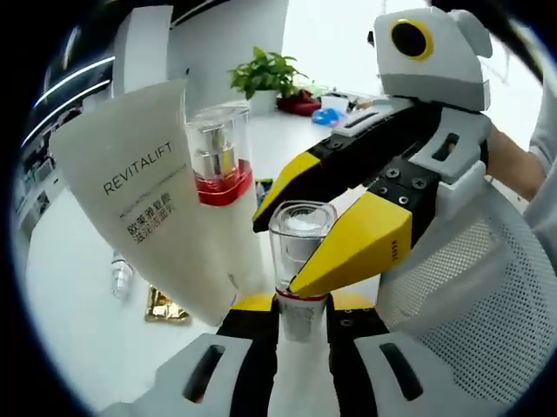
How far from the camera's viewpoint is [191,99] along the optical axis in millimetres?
2115

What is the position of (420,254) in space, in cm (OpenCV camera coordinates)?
(14.7, 4.7, 17.9)

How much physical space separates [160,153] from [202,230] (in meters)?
0.045

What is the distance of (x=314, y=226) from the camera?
7.7 centimetres

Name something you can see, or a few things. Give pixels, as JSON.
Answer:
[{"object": "clear-capped bottle", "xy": [300, 261]}, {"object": "tabletop", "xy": [78, 304]}]

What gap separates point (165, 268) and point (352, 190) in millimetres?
321

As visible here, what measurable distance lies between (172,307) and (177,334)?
3.1 centimetres

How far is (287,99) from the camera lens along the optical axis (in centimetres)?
82.6

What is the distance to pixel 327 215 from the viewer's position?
82 millimetres

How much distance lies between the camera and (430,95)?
0.229 feet

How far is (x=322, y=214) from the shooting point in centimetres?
8.3

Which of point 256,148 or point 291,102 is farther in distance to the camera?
point 291,102

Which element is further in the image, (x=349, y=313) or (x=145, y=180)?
(x=349, y=313)

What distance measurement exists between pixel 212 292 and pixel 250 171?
0.266ft

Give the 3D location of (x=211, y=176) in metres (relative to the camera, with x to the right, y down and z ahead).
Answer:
(-0.046, -0.020, 0.091)

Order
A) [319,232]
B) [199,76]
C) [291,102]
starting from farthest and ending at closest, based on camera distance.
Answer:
[199,76]
[291,102]
[319,232]

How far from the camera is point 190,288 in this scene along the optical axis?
8.1 centimetres

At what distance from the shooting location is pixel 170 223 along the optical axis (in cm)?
6.4
